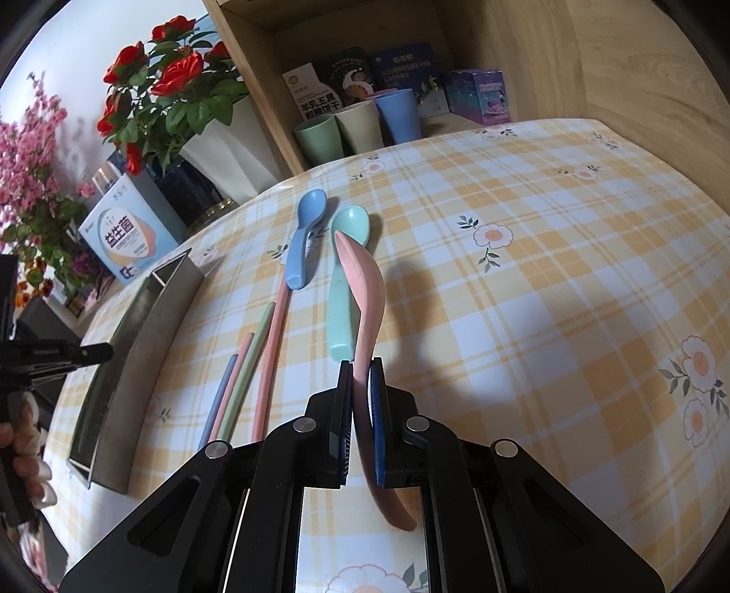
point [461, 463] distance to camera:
6.1 cm.
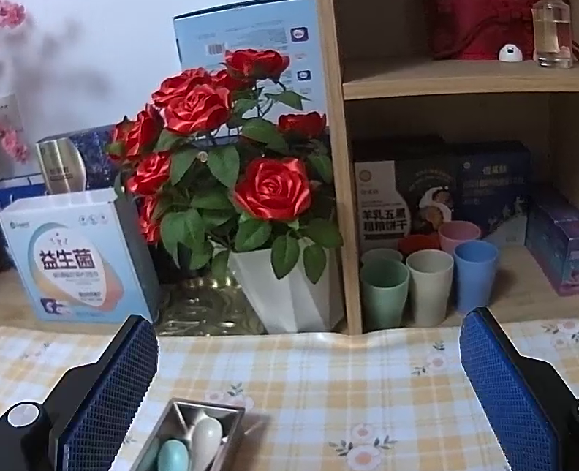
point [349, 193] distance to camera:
51.8 cm.
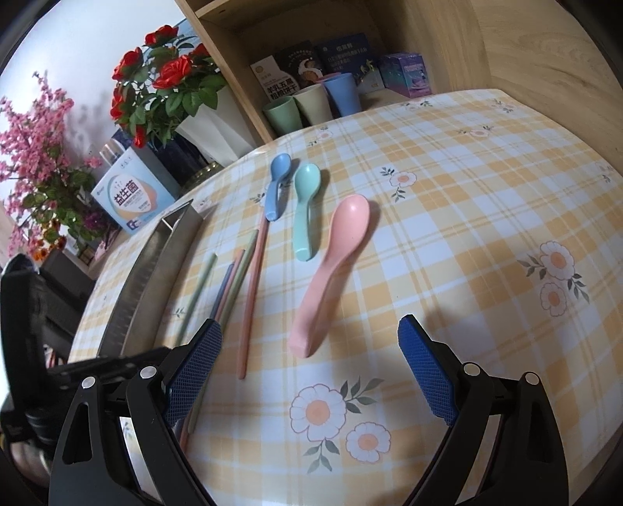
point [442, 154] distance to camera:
23.8 cm.
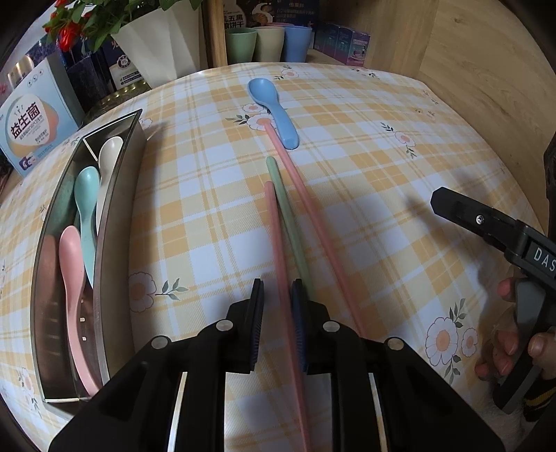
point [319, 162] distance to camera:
18.6 cm.
